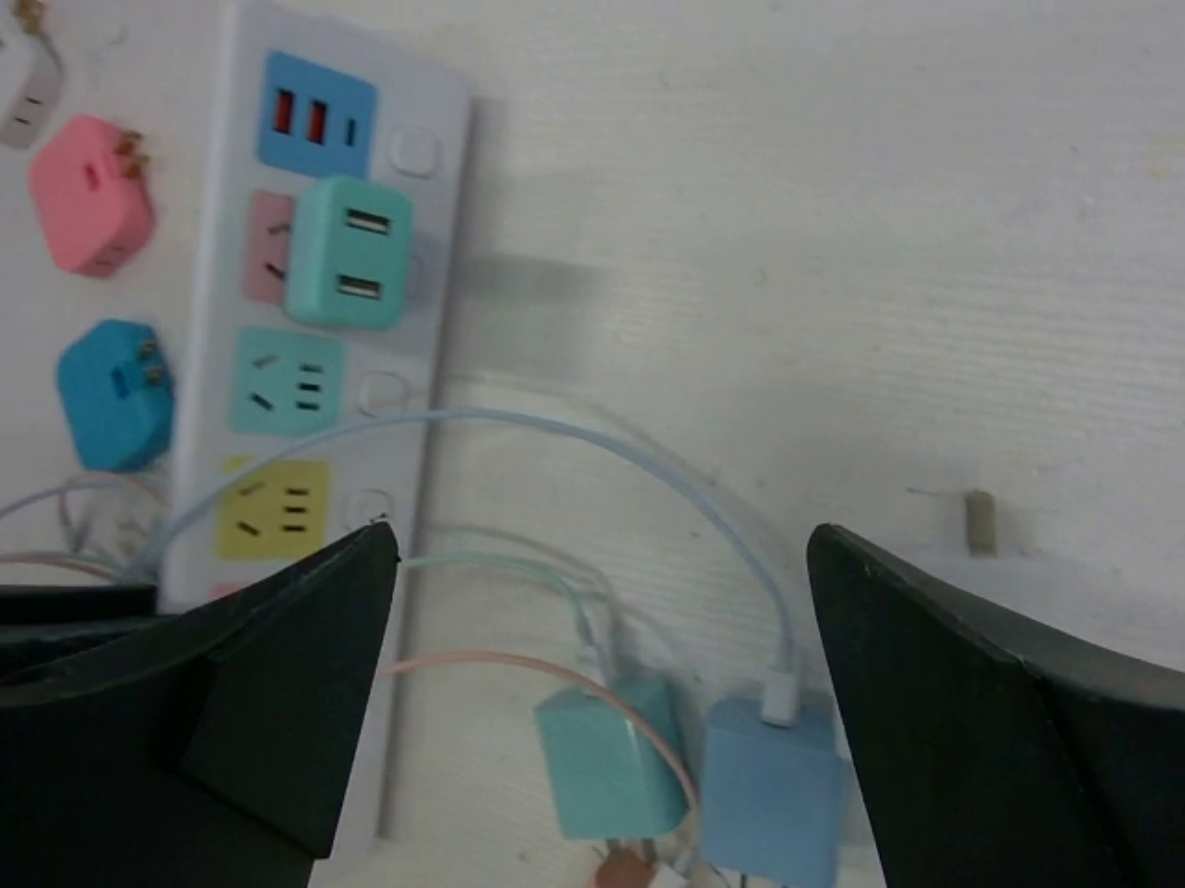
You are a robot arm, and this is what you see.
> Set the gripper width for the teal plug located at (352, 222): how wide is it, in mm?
34 mm
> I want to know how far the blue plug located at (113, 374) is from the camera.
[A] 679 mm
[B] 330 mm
B
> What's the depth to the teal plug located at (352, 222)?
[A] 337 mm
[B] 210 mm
B
